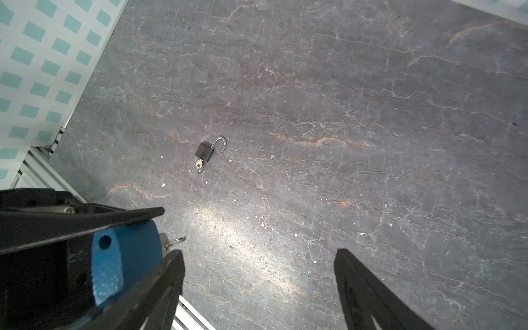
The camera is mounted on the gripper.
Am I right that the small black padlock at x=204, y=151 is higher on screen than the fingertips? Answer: Yes.
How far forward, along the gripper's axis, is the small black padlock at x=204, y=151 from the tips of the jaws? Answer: Estimated 0.294 m.
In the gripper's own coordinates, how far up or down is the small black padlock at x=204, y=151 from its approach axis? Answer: Move the gripper 0.077 m down.
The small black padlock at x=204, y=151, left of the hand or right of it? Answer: It's left for the small black padlock at x=204, y=151.
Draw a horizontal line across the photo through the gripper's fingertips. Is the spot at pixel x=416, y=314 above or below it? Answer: The spot at pixel x=416, y=314 appears below the gripper's fingertips in the photo.
